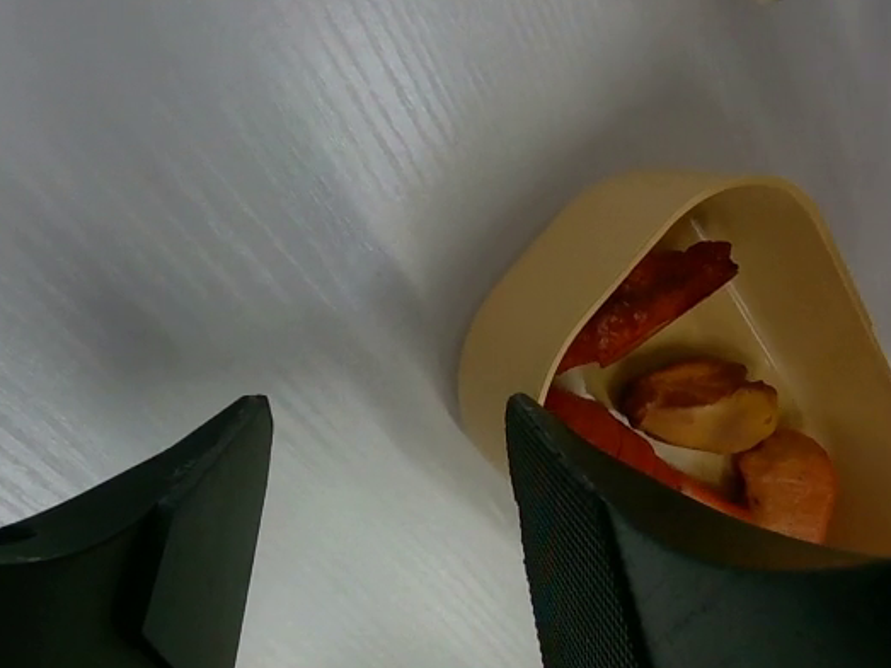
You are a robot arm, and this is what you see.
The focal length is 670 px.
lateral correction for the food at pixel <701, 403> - Right.
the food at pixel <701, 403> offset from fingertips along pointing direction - 0.031 metres.
